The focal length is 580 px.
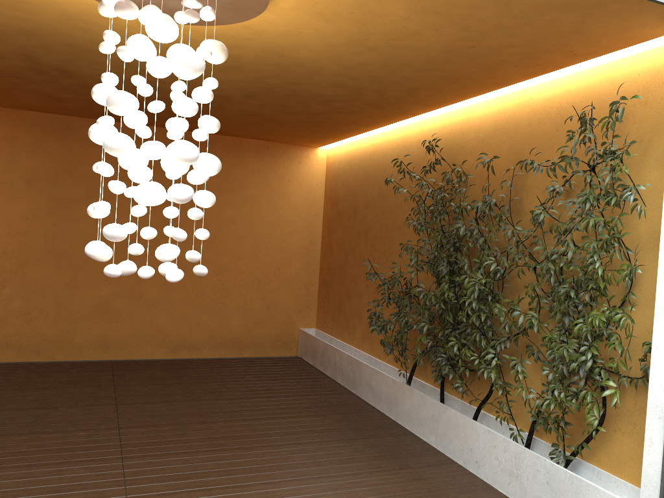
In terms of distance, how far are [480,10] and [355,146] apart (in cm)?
434

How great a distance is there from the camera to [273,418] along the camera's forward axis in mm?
5389

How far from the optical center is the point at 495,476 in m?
4.18

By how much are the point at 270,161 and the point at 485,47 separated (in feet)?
15.5

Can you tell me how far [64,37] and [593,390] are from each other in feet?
13.7

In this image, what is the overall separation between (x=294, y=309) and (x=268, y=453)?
375 cm

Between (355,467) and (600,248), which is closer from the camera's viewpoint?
(600,248)

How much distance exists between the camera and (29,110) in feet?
22.3

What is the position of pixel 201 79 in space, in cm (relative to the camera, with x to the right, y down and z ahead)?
(-110, -143, 485)

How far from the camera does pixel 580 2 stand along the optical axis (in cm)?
287

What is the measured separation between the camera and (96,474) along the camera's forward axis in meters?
3.96

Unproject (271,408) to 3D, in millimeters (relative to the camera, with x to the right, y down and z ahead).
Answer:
(-601, 1578, 5700)

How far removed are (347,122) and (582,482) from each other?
13.8 ft

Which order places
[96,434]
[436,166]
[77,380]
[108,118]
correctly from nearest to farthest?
[108,118], [96,434], [436,166], [77,380]

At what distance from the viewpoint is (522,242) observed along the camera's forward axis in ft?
13.9

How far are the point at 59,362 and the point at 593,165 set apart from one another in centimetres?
634

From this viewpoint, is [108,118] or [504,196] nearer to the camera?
[108,118]

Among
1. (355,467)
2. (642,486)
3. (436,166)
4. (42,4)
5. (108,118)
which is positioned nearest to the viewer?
(108,118)

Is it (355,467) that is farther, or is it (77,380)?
(77,380)

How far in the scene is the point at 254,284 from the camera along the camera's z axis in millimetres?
7968

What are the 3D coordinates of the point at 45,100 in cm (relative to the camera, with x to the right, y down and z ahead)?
(-308, -159, 617)

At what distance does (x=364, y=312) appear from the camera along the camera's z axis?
6.87 meters

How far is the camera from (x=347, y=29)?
3.46 m
